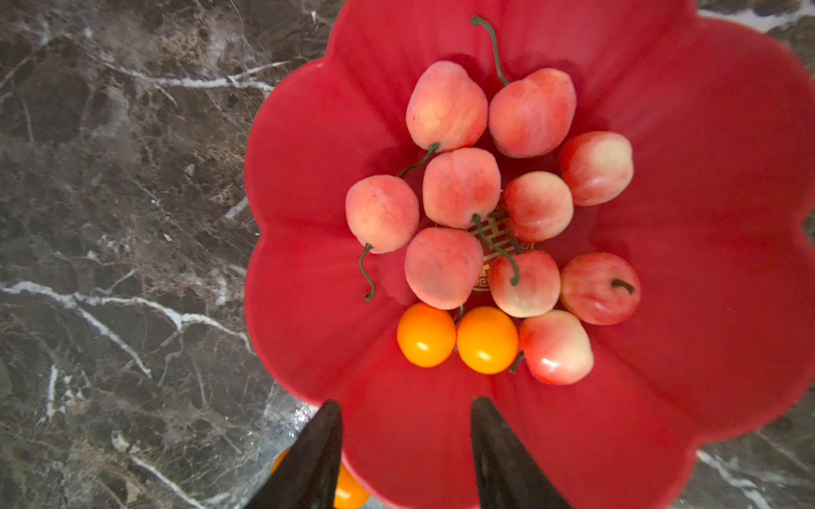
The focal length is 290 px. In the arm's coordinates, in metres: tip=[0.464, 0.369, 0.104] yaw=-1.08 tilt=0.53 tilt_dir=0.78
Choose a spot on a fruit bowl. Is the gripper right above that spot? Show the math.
Fruit bowl: at (683, 82)
Spot straight below the gripper: (425, 359)
Offset right in the image ≈ 0.117 m
Offset up in the image ≈ 0.124 m
Image right, in the arm's axes = (cos(yaw), sin(yaw)) = (cos(-1.08), sin(-1.08)) = (0.471, -0.882)
Image up, in the arm's axes = (-sin(yaw), cos(yaw)) = (0.882, 0.471)
Move = offset right × image right + offset up × image up = 0.117 × (0.471, -0.882) + 0.124 × (0.882, 0.471) = (0.164, -0.045) m
Goal = tip + move = (0.464, 0.369) + (0.164, -0.045) = (0.628, 0.324) m
Distance to move = √(0.164² + (-0.045)²) = 0.170 m
Lined up (within 0.02 m)? 0.170 ≥ 0.02, so no
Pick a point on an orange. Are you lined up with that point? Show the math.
Orange: at (425, 331)
Spot straight below the gripper: (425, 359)
Offset right in the image ≈ -0.001 m
Offset up in the image ≈ 0.014 m
Image right, in the arm's axes = (cos(yaw), sin(yaw)) = (cos(-1.08), sin(-1.08)) = (0.471, -0.882)
Image up, in the arm's axes = (-sin(yaw), cos(yaw)) = (0.882, 0.471)
Move = offset right × image right + offset up × image up = -0.001 × (0.471, -0.882) + 0.014 × (0.882, 0.471) = (0.012, 0.007) m
Goal = tip + move = (0.464, 0.369) + (0.012, 0.007) = (0.476, 0.376) m
Distance to move = √(0.012² + 0.007²) = 0.014 m
Lined up (within 0.02 m)? 0.014 < 0.02, so yes
